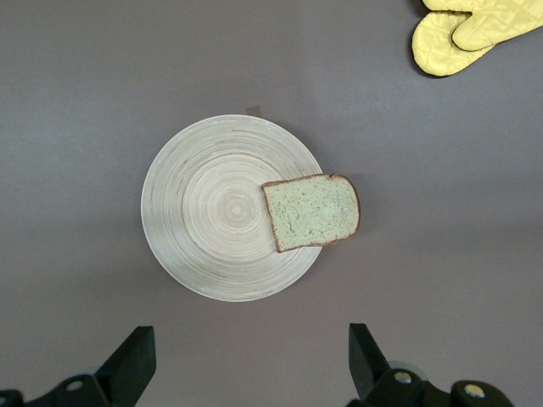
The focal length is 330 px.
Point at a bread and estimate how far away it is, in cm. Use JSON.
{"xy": [314, 209], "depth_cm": 50.5}
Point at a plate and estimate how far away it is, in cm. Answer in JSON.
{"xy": [206, 222], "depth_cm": 55.6}
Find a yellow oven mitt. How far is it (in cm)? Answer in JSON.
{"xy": [496, 20], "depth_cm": 48.3}
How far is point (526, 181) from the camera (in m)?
0.55
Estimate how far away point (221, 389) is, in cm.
61.3
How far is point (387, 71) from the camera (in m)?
0.53
